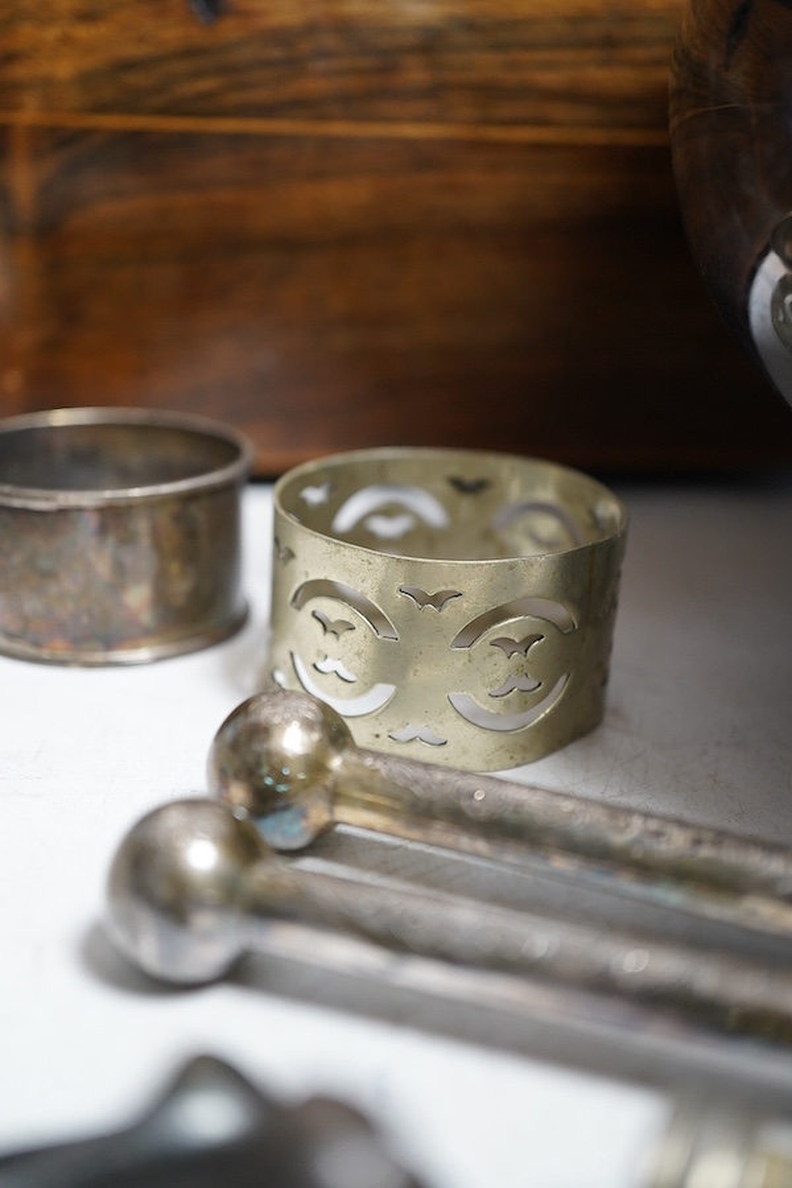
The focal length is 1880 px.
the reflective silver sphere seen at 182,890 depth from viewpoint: 19.2 cm
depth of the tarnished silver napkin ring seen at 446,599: 23.3 cm
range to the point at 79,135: 31.5 cm
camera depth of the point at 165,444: 31.0 cm
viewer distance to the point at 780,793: 24.1 cm
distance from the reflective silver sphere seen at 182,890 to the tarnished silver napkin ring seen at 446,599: 5.8 cm
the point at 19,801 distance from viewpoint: 23.1 cm
